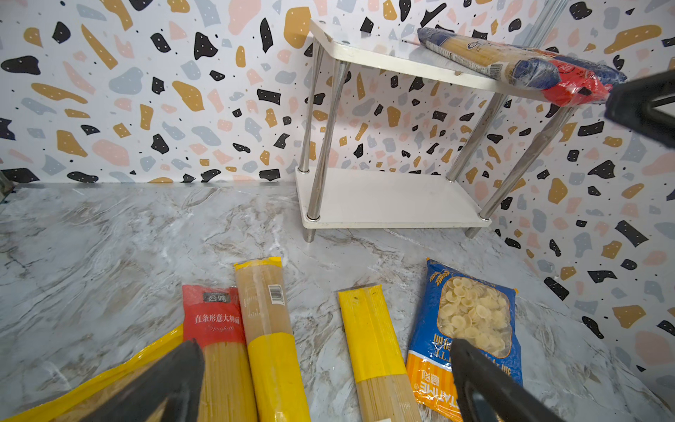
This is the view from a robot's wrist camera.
How far do I shift left or right to line up with the red pack at column 216, row 329?
=> left 15.7cm
What forward advance puts the fingertips level with the red pack at column 216, row 329?
=> 16.8cm
gripper pushed 57cm where it points... still short of the blue-orange bag at column 471, row 317?
=> no
